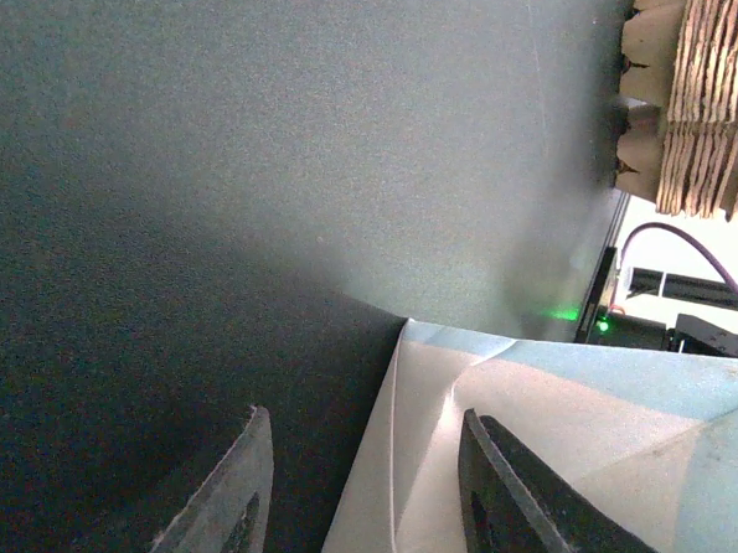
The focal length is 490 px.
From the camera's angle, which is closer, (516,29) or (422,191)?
(422,191)

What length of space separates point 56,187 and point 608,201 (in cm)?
49.3

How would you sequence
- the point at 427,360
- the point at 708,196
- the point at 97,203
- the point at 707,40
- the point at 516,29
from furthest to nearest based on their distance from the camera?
the point at 708,196 → the point at 707,40 → the point at 516,29 → the point at 427,360 → the point at 97,203

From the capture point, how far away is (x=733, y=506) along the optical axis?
0.314 ft

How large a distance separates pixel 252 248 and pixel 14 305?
42 mm

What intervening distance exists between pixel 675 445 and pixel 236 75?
119 millimetres

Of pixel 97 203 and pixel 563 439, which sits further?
pixel 563 439

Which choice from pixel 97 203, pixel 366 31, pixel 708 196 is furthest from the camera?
pixel 708 196

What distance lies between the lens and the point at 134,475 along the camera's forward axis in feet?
0.276

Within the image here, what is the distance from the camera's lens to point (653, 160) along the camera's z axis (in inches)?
16.76

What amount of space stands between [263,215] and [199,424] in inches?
1.69

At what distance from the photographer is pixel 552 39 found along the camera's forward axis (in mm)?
225

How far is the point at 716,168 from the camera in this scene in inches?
15.30

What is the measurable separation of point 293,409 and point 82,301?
0.201 ft

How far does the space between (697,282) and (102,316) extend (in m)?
0.835

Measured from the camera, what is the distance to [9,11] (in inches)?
2.20

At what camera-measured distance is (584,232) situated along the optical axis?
0.400 m

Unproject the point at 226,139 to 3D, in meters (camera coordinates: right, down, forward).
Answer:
(-0.025, -0.024, 0.086)

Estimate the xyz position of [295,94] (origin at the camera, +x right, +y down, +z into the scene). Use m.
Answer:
(-0.015, -0.037, 0.097)

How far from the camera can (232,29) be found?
0.267 feet

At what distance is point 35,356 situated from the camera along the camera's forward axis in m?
0.067

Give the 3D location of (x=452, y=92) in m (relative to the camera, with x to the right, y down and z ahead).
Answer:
(0.026, -0.058, 0.153)

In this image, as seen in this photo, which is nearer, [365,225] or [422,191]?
[365,225]
